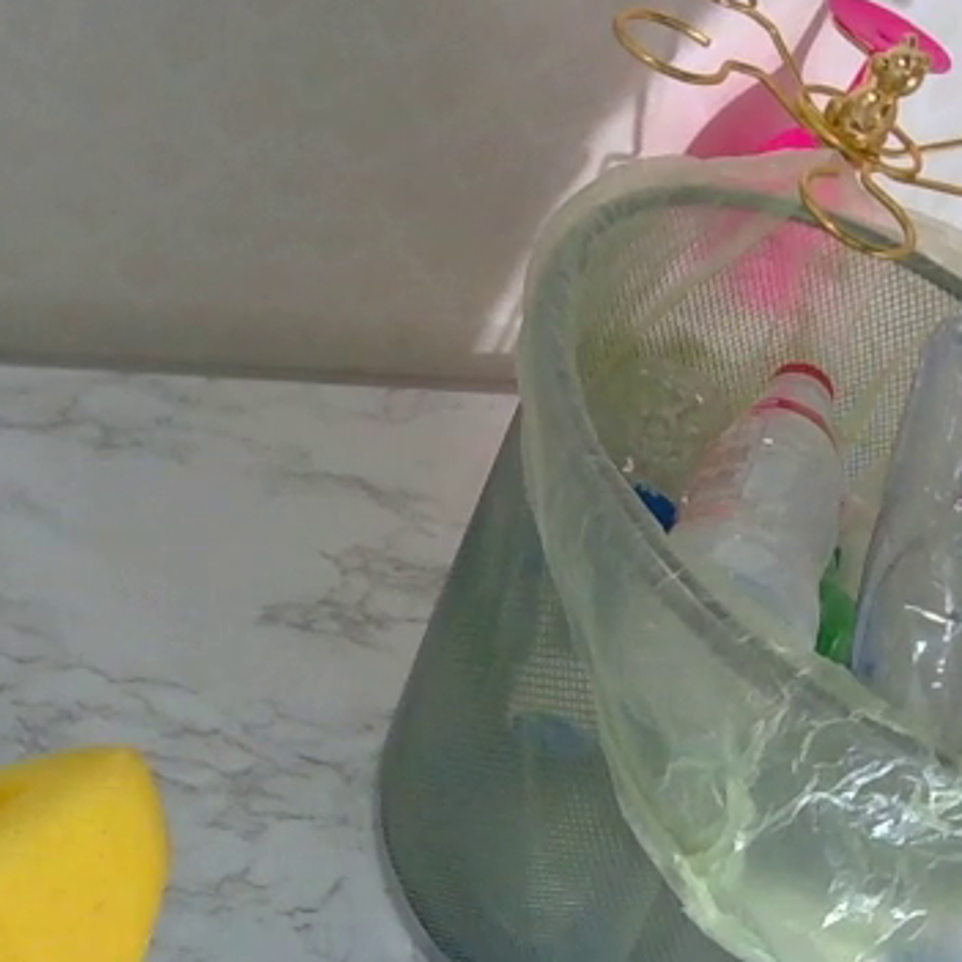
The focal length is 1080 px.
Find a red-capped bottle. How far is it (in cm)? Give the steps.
Location: (755, 508)
Edges: (694, 473), (839, 510)
Size in the image = √((839 − 694)² + (510 − 473)²) = 150 px
Real size ≈ 5.0 cm
Depth = focal length × real size ÷ size in the image = 1080 × 5.0 ÷ 150 = 36.0 cm
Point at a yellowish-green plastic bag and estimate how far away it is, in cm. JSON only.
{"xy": [922, 823], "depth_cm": 25.2}
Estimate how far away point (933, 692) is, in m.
0.333
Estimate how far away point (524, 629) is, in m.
0.344
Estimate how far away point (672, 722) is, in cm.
27.4
